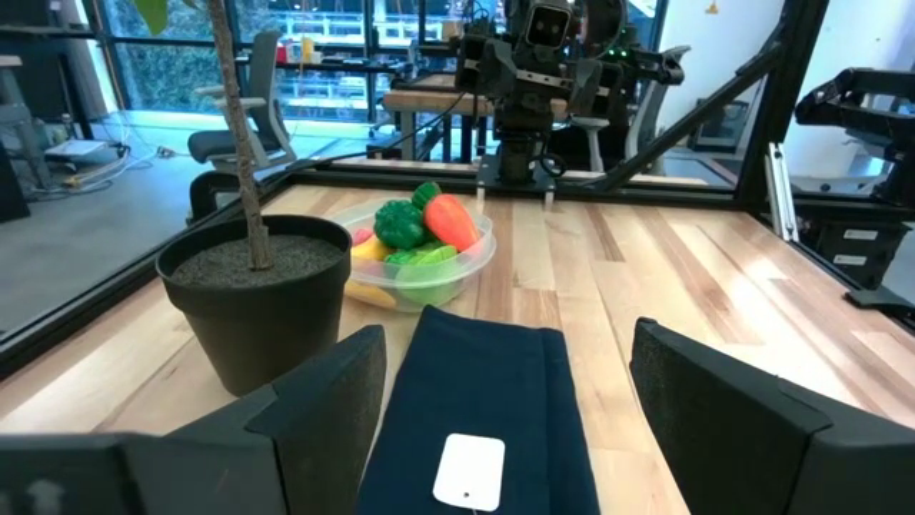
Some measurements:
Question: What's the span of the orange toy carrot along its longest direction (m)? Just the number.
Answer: 0.060

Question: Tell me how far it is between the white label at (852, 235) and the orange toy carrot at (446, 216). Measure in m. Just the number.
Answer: 0.682

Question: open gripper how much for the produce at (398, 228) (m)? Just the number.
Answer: 0.047

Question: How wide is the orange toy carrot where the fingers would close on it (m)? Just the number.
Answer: 0.039

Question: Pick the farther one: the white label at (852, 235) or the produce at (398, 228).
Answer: white label

